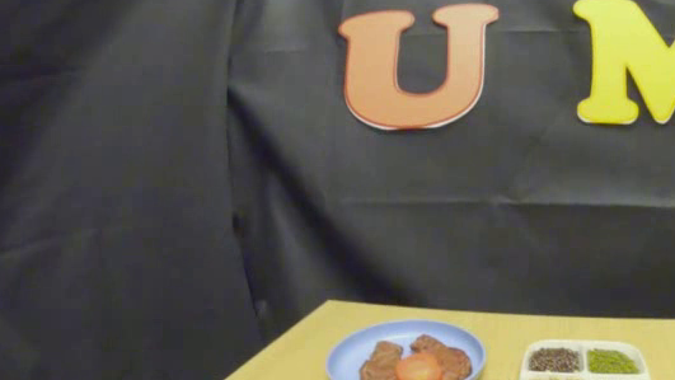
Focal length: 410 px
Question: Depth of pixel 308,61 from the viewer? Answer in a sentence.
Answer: From the viewpoint of this photo, pixel 308,61 is 848 millimeters away.

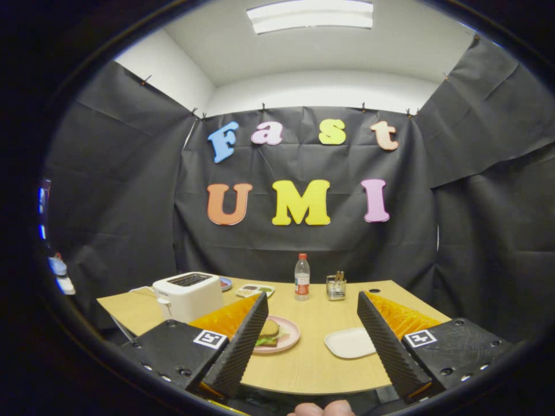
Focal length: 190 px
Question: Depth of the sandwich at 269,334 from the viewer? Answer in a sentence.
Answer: From the viewpoint of this photo, the sandwich at 269,334 is 370 millimeters away.

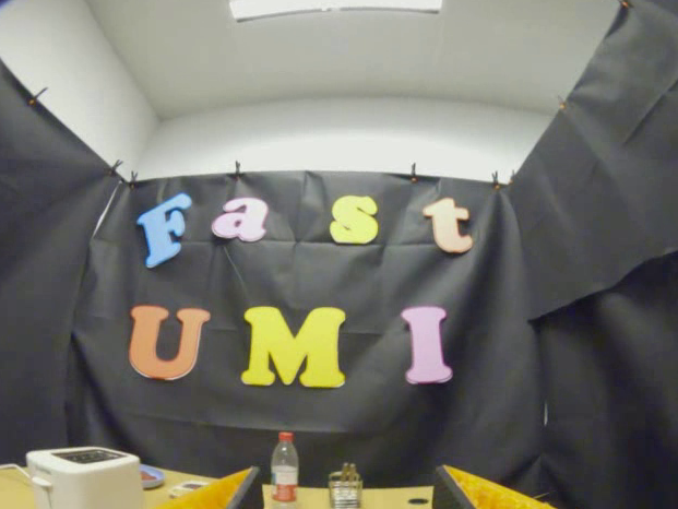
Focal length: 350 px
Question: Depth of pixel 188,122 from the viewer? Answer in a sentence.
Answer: From the viewpoint of this photo, pixel 188,122 is 2153 millimeters away.

